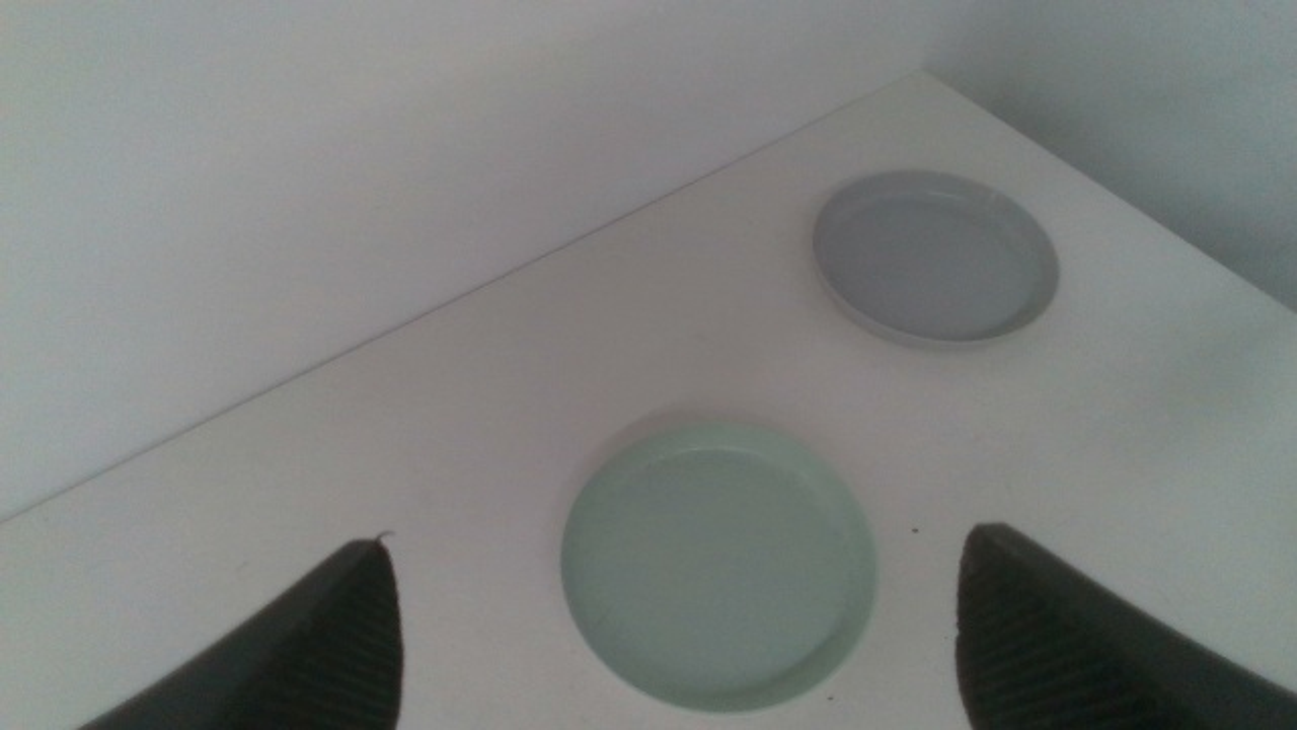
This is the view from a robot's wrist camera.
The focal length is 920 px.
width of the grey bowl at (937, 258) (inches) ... 7.4
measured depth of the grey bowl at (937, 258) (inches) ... 28.9
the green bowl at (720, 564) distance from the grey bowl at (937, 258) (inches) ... 12.8
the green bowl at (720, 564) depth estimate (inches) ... 22.3
